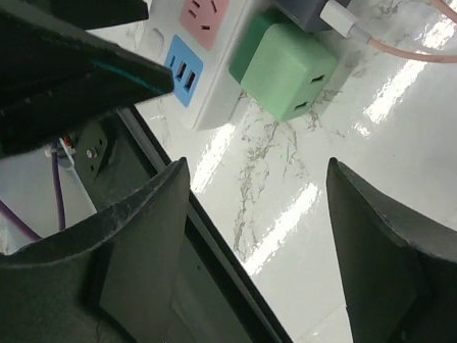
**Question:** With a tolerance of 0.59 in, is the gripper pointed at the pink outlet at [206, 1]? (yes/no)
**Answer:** No.

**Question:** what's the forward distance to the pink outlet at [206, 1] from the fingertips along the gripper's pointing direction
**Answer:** About 11.1 cm.

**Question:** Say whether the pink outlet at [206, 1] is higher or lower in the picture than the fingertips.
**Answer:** Higher.

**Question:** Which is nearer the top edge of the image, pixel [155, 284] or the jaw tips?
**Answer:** The jaw tips.

